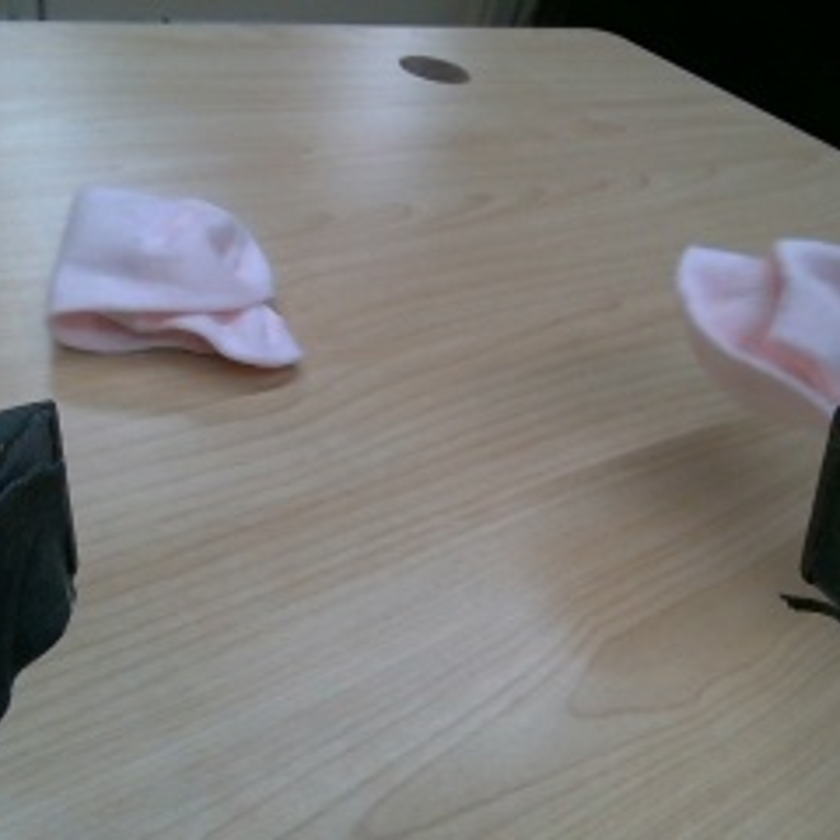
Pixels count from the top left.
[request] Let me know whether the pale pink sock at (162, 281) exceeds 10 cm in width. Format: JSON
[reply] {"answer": false}
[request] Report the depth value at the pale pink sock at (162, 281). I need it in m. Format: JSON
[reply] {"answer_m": 0.237}
